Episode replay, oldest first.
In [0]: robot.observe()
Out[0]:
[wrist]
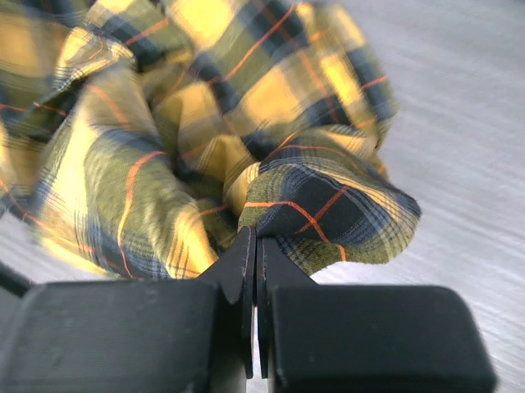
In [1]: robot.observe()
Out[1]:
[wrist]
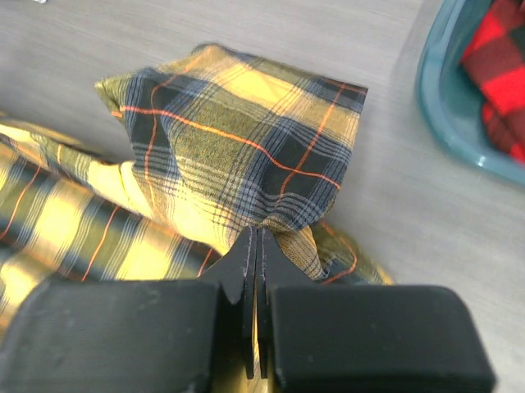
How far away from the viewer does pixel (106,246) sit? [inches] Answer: Roughly 14.7in
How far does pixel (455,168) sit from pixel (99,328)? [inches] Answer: Roughly 14.6in
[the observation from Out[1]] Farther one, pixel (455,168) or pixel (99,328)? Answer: Pixel (455,168)
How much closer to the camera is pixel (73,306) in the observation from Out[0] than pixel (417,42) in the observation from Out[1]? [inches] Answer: 12.9in
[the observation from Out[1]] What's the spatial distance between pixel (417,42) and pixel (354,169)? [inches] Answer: Roughly 6.5in
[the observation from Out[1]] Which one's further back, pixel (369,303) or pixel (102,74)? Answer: Pixel (102,74)
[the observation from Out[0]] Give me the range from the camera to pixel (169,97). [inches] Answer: Roughly 13.2in
